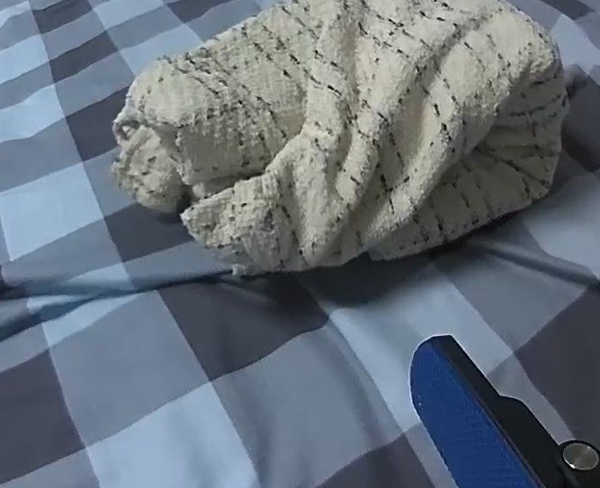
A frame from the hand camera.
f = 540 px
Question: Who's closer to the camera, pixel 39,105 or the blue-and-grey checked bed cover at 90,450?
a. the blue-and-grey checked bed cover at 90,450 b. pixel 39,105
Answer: a

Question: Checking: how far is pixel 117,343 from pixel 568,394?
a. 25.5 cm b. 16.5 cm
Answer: a

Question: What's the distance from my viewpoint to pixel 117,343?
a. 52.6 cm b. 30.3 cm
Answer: b

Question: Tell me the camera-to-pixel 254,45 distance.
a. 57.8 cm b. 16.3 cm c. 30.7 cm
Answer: c

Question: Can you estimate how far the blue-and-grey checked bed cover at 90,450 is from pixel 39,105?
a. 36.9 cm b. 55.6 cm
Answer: a

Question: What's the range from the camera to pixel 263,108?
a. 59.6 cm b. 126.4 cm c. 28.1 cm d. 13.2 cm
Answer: c

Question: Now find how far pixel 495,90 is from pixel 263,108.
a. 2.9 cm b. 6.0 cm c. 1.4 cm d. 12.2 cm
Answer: d

